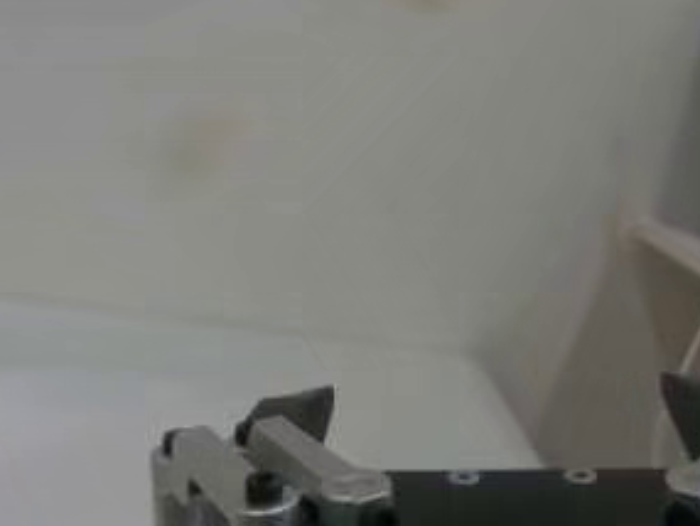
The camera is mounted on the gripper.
I need the depth offset of pixel <644, 315> relative to pixel <119, 92>, please. Reply in plain English. Answer: Pixel <644, 315> is farther from the camera than pixel <119, 92> by 122 mm.
Nearer to camera: pixel <70, 50>, or pixel <381, 517>? Reply in plain English. Answer: In the depth comparison of pixel <70, 50> and pixel <381, 517>, the closer one is pixel <381, 517>.
distance camera pixel <325, 121>
Reply in plain English. Answer: Measured from the camera, pixel <325, 121> is 672 mm away.
Is pixel <639, 20> more distant from the camera than 400 mm? Answer: Yes.
